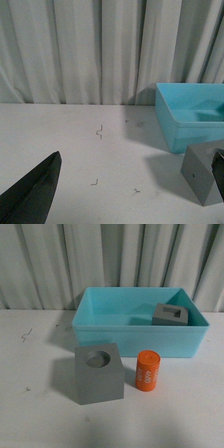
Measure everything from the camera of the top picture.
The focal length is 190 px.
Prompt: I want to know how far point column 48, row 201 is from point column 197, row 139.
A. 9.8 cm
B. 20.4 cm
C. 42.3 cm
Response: C.

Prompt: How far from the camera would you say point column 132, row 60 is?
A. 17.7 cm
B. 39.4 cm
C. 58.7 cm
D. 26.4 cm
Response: C.

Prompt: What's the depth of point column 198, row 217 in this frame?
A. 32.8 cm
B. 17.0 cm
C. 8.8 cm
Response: A.

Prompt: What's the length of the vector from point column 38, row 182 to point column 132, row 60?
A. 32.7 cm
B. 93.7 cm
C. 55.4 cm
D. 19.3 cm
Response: C.

